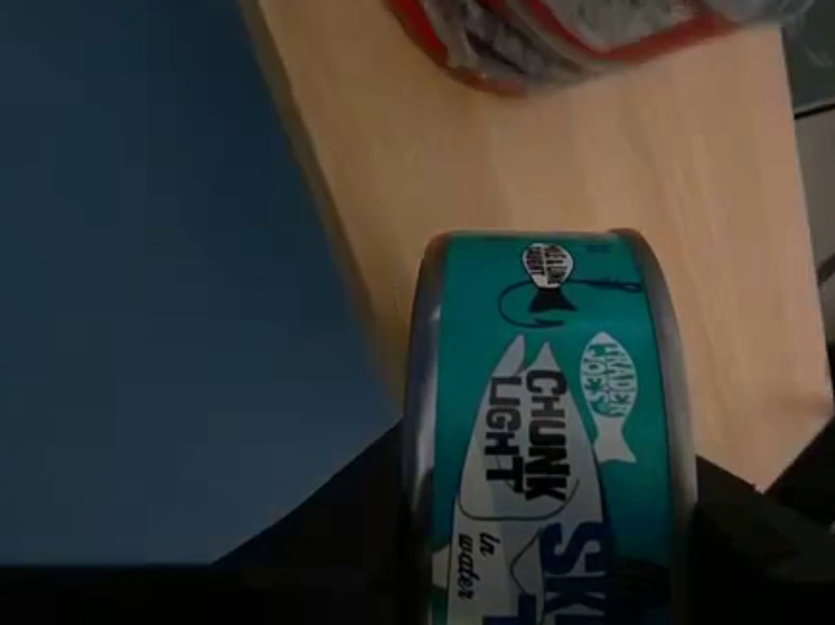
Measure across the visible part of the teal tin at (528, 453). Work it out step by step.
Actual size ≈ 3.5 cm
Edges: (403, 455), (692, 451)
Apparent size = sqrt((692 - 403)^2 + (455 - 451)^2) = 289 px
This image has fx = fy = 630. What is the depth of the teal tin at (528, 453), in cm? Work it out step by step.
Depth = focal length * actual size / apparent size = 630 * 3.5 / 289 = 7.6 cm
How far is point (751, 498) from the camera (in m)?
0.07
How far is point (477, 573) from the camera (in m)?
0.07
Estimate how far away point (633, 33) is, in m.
0.12
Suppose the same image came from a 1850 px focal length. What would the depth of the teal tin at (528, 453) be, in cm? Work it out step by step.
Depth = focal length * actual size / apparent size = 1850 * 3.5 / 289 = 22.4 cm
